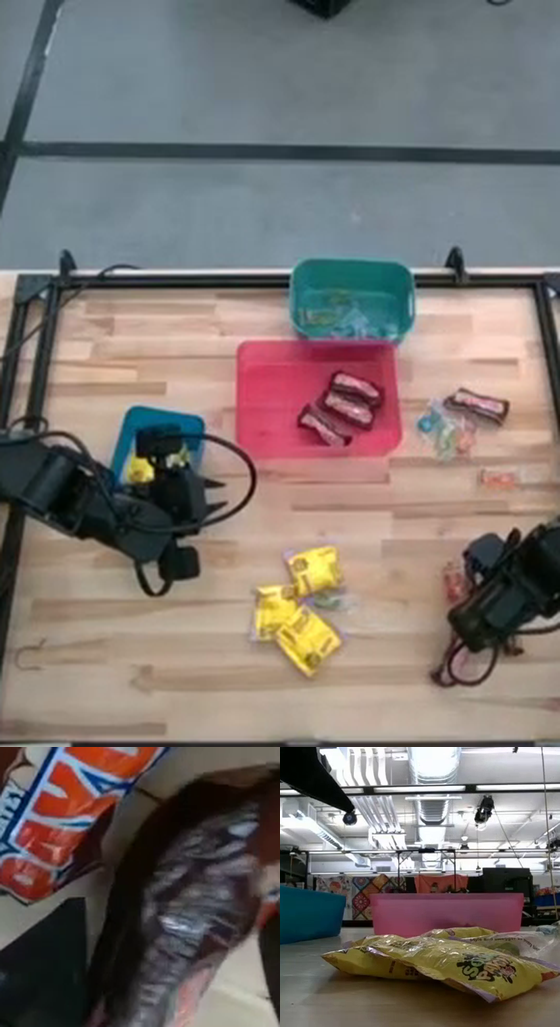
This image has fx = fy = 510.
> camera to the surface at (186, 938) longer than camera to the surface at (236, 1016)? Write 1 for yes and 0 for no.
0
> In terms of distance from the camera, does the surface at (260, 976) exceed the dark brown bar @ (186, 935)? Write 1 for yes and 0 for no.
1
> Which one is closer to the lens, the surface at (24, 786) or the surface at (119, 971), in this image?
the surface at (24, 786)
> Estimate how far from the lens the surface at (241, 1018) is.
14.3 cm
